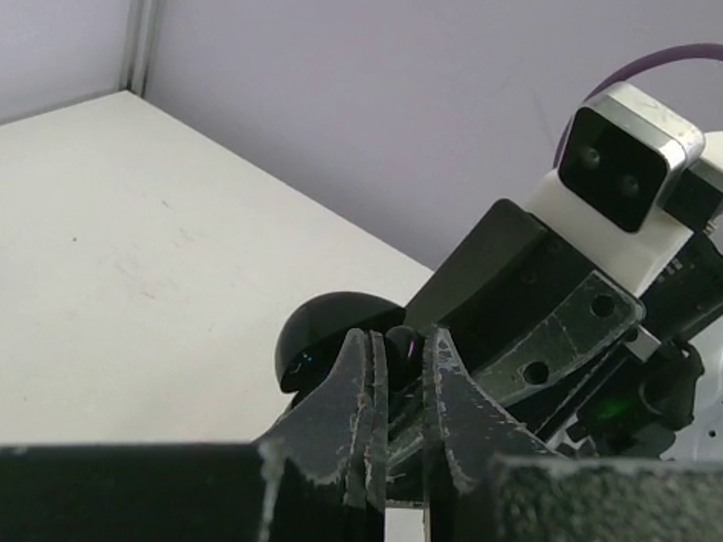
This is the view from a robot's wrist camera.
The image puts pixel column 130, row 191 at a depth of twenty-seven inches.
The image puts pixel column 323, row 87 at a depth of thirty-one inches.
The image puts pixel column 566, row 25 at a depth of twenty-five inches.
